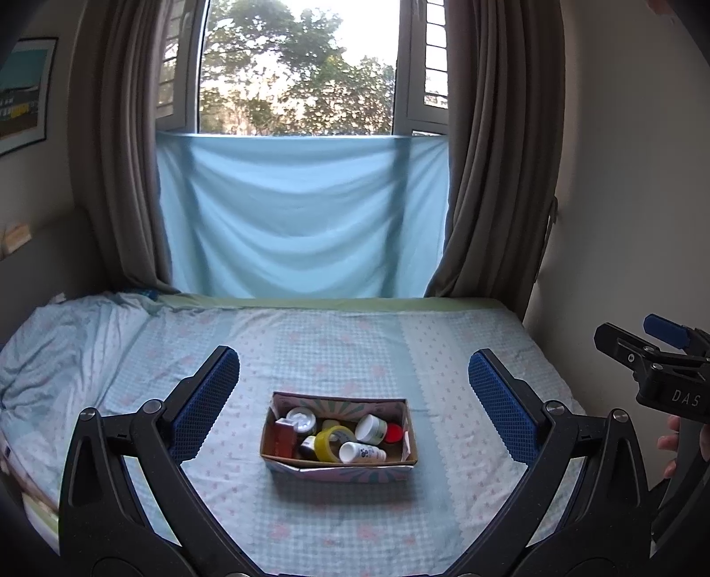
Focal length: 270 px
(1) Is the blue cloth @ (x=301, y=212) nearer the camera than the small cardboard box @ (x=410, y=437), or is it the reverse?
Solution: small cardboard box
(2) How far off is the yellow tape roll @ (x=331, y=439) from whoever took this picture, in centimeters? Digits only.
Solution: 51
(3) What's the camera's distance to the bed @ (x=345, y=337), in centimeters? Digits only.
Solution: 88
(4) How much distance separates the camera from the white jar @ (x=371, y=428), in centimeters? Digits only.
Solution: 53
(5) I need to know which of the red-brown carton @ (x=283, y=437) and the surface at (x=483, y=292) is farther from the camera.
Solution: surface at (x=483, y=292)
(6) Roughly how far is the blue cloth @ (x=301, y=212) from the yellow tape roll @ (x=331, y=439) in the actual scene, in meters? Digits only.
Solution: 0.86
